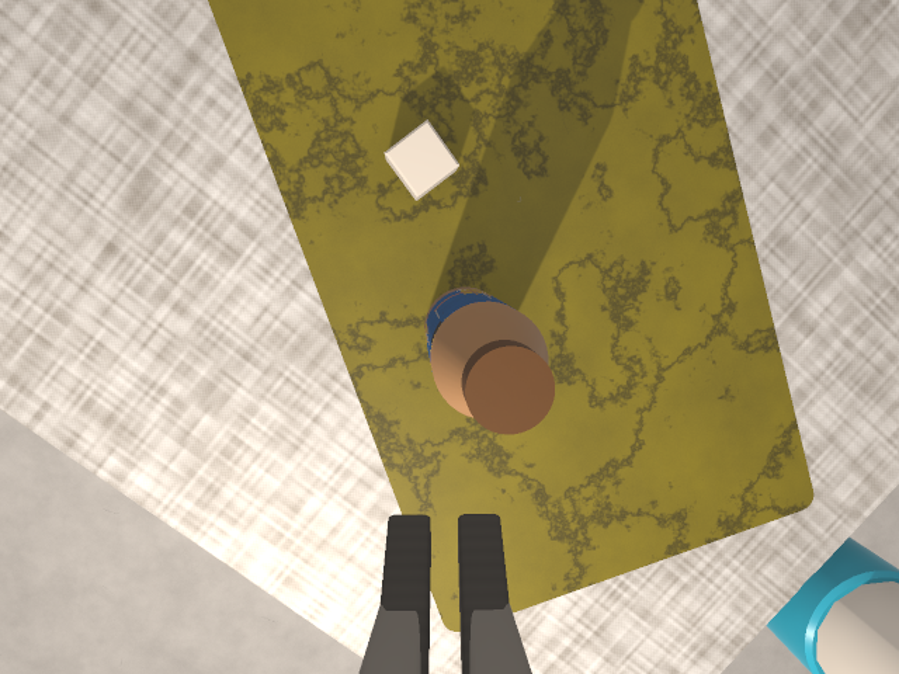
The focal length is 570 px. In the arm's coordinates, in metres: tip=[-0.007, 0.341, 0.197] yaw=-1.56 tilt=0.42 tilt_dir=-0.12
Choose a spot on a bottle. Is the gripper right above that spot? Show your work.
Bottle: at (497, 368)
Going straight down, the gripper lands at: (419, 340)
Offset right in the image ~ 0.022 m
Offset up in the image ~ 0.015 m (measured in the arm's xy plane; from this camera angle, the point appears below the landing spot)
Image right, in the arm's axes = (cos(yaw), sin(yaw)) = (cos(-1.56), sin(-1.56)) = (0.011, -1.000)
Image up, in the arm's axes = (-sin(yaw), cos(yaw)) = (1.000, 0.011)
Move = offset right * image right + offset up * image up = 0.022 * (0.011, -1.000) + 0.015 * (1.000, 0.011) = (0.015, -0.022) m
Goal = tip + move = (-0.007, 0.341) + (0.015, -0.022) = (0.008, 0.319) m
Length of the move = sqrt(0.015**2 + (-0.022)**2) = 0.027 m
Lined up (within 0.02 m)? 0.027 >= 0.02, so no
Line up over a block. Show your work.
Block: at (422, 160)
Going straight down, the gripper lands at: (419, 340)
Offset right in the image ~ 0.002 m
Offset up in the image ~ 0.097 m
Image right, in the arm's axes = (cos(yaw), sin(yaw)) = (cos(-1.56), sin(-1.56)) = (0.011, -1.000)
Image up, in the arm's axes = (-sin(yaw), cos(yaw)) = (1.000, 0.011)
Move = offset right * image right + offset up * image up = 0.002 * (0.011, -1.000) + 0.097 * (1.000, 0.011) = (0.097, -0.001) m
Goal = tip + move = (-0.007, 0.341) + (0.097, -0.001) = (0.090, 0.340) m
Length of the move = sqrt(0.097**2 + (-0.001)**2) = 0.097 m
Lined up already (within 0.02 m)? 0.097 >= 0.02, so no
